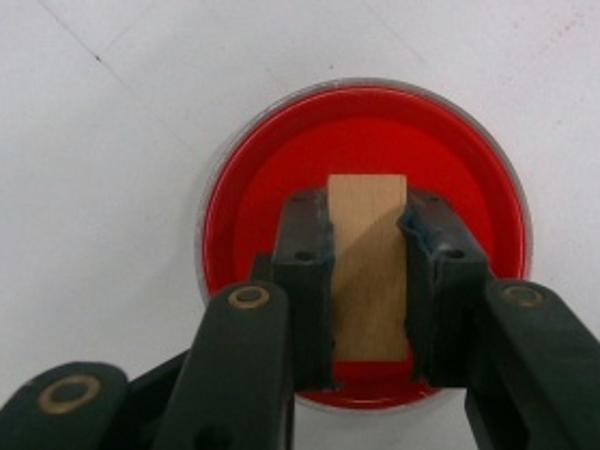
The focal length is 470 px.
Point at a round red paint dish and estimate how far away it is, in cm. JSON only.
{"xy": [362, 125], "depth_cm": 11.1}
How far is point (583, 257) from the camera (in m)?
0.123
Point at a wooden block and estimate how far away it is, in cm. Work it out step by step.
Position in the image: (366, 199)
Edge pixels: (366, 175), (366, 360)
Apparent size = 360 - 175 = 185 px
Actual size: about 3.9 cm
Depth = focal length * actual size / apparent size = 470 * 3.9 / 185 = 9.9 cm
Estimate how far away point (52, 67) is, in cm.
12.5
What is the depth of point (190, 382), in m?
0.059
